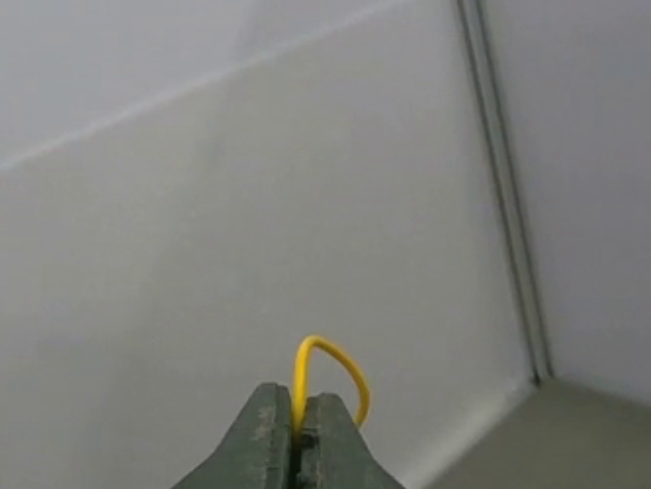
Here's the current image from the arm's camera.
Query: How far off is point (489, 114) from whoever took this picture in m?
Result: Around 1.10 metres.
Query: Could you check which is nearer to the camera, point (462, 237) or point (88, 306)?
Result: The closer one is point (88, 306).
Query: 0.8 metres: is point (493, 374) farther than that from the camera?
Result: Yep.
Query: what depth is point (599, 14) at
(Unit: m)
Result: Maybe 0.94 metres.
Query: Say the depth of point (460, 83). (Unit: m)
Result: About 1.08 metres from the camera.
